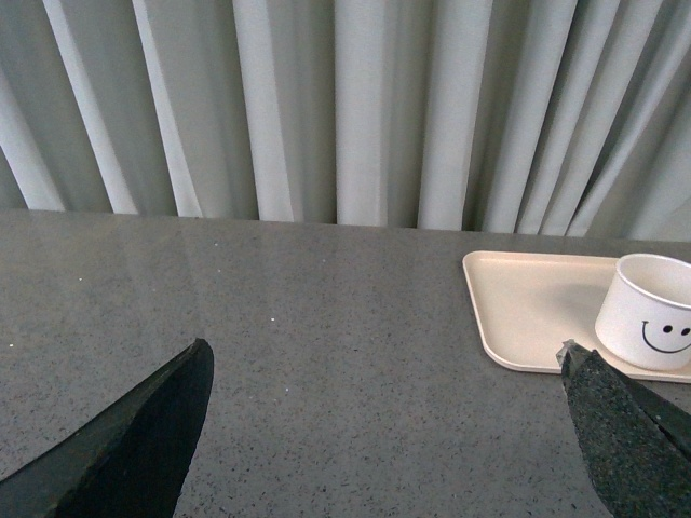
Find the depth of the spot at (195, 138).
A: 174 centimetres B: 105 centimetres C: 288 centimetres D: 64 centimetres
D: 64 centimetres
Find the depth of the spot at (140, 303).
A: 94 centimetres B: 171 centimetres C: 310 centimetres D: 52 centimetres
D: 52 centimetres
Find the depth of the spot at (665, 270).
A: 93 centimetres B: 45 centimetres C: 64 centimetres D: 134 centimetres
B: 45 centimetres
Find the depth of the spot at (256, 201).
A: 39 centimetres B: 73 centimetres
B: 73 centimetres
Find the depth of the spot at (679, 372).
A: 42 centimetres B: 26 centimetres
A: 42 centimetres
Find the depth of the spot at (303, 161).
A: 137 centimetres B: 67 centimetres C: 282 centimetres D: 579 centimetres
B: 67 centimetres
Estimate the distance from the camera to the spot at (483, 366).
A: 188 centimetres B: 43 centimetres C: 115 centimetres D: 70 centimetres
B: 43 centimetres
